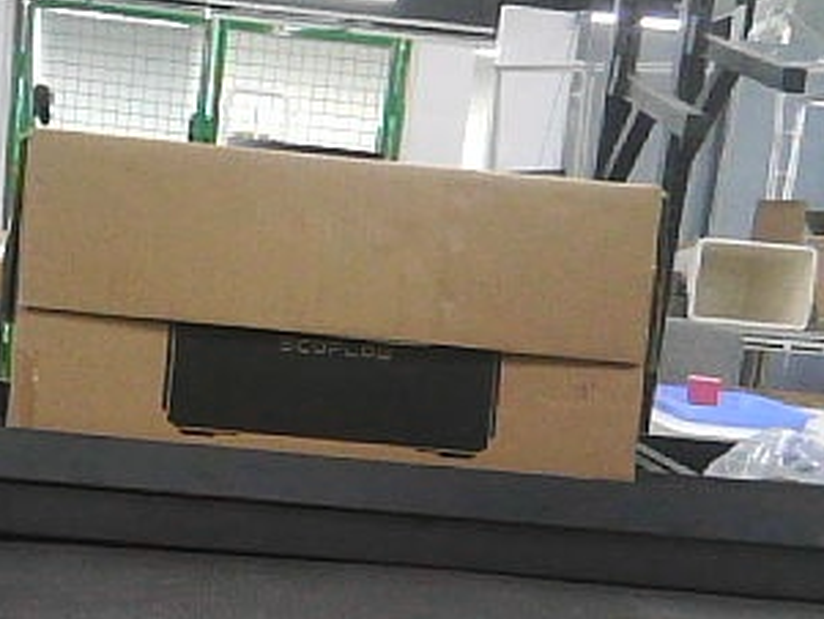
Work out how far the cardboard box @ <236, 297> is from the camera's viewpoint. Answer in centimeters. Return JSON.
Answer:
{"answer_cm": 94.8}
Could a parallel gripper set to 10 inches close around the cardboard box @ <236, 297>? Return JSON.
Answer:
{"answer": true}
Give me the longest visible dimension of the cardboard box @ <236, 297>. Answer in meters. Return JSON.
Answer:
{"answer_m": 0.446}
